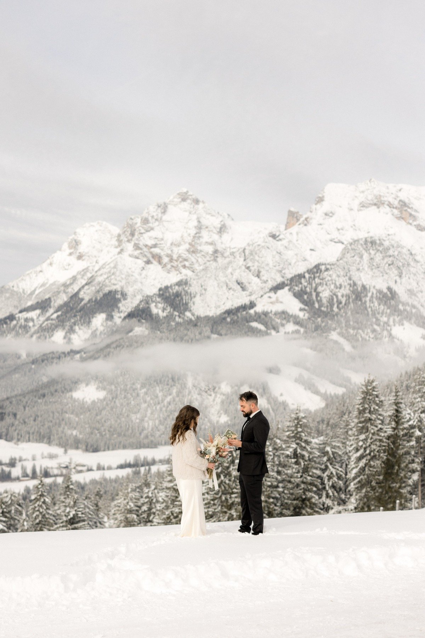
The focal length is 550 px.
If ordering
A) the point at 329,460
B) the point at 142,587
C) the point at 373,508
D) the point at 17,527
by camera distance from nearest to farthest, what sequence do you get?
the point at 142,587
the point at 373,508
the point at 329,460
the point at 17,527

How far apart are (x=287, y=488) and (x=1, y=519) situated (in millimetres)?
27042

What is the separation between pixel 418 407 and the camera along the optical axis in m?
42.8

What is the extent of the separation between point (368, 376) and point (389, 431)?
4.71m

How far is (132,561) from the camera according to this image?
30.3 feet

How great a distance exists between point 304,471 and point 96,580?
36.9 m

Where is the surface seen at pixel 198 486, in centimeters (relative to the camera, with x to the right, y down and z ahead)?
(-30, 366, 1201)

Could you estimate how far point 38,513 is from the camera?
49.3 meters

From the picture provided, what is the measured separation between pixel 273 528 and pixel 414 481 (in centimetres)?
3624

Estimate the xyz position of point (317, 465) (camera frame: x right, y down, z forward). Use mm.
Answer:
(8448, 11768, 44000)

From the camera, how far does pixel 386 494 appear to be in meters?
40.3

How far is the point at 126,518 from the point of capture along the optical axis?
58.2 metres

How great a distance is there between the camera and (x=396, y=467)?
40.9 meters

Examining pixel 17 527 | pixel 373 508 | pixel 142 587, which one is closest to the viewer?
pixel 142 587

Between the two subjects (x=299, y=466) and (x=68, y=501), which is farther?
(x=68, y=501)

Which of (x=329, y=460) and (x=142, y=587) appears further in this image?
(x=329, y=460)

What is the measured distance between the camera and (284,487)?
42562 millimetres

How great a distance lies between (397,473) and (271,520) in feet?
94.9

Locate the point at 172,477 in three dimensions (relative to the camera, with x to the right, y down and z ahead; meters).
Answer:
(-3.62, 14.28, 49.22)

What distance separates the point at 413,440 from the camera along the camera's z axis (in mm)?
41344

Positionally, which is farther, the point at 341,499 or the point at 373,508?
the point at 341,499

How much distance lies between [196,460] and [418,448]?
35.3 m

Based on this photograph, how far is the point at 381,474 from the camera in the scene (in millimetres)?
40594
